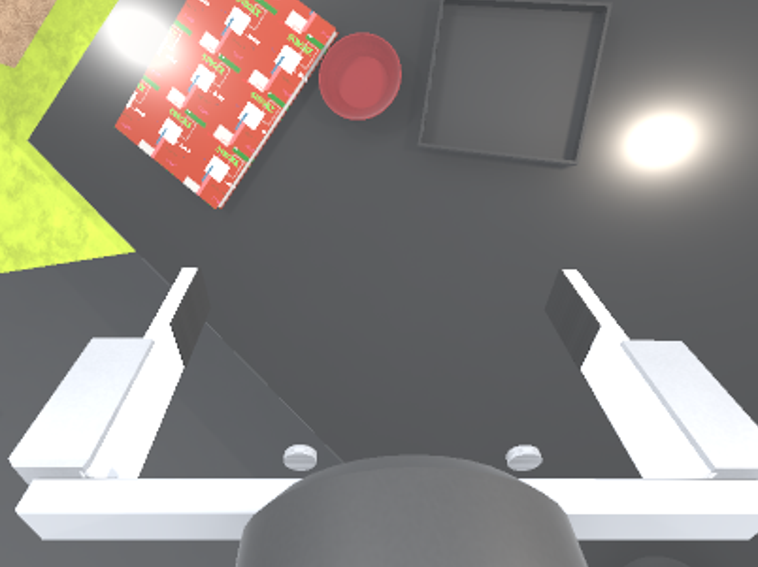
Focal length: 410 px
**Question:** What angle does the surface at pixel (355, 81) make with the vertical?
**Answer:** Approximately 90 deg.

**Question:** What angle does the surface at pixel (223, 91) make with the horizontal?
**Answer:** Approximately 0 deg.

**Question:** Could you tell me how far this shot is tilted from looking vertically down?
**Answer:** Approximately 13 deg.

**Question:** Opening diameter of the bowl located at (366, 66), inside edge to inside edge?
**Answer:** Approximately 3.2 inches.

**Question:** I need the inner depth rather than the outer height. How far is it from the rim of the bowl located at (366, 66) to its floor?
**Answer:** Approximately 0.8 inches.

